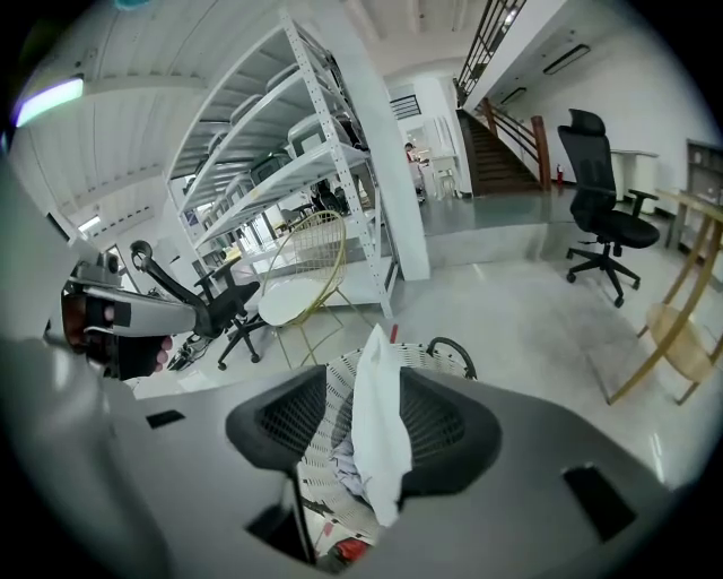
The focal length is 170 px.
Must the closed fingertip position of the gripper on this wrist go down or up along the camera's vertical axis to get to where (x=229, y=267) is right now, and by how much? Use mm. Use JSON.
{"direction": "up", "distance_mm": 178}

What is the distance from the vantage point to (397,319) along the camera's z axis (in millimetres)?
1056

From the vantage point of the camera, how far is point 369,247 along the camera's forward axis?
2.798 ft

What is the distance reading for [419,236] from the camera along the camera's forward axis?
1.181 metres

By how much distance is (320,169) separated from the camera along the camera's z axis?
96.8 centimetres

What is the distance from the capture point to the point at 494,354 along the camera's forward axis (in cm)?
64.2

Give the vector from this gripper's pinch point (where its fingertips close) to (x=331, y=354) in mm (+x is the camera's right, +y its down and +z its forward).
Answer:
(-180, 361, 873)

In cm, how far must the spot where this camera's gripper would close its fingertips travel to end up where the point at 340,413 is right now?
46.1

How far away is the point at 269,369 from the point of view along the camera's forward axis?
1046 mm

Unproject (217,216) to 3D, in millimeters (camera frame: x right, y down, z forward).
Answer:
(-1383, -663, 1269)

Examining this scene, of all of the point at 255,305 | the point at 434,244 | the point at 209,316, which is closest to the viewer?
the point at 209,316

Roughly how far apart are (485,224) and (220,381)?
2.525m

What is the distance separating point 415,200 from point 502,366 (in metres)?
1.074

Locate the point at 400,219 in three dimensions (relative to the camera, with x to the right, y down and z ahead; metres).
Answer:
(0.269, -0.468, 1.149)

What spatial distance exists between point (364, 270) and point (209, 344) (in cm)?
197.4

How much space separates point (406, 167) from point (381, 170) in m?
0.163

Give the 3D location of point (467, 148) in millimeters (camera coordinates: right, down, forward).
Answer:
(1620, -2126, 1964)

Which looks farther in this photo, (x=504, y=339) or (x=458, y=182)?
(x=458, y=182)

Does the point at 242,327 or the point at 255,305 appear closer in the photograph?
the point at 242,327

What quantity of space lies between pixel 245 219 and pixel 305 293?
154.5 centimetres

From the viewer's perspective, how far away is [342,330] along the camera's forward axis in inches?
44.51

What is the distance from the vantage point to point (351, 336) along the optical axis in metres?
1.059

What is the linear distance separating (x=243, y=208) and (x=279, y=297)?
78.9 centimetres

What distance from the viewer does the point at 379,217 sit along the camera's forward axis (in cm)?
107.5

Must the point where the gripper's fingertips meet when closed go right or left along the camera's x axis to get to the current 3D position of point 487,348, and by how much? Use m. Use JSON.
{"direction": "right", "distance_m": 0.602}

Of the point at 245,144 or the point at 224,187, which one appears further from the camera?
the point at 224,187

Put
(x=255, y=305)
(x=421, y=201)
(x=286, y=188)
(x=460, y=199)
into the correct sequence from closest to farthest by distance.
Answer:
(x=286, y=188) < (x=255, y=305) < (x=460, y=199) < (x=421, y=201)
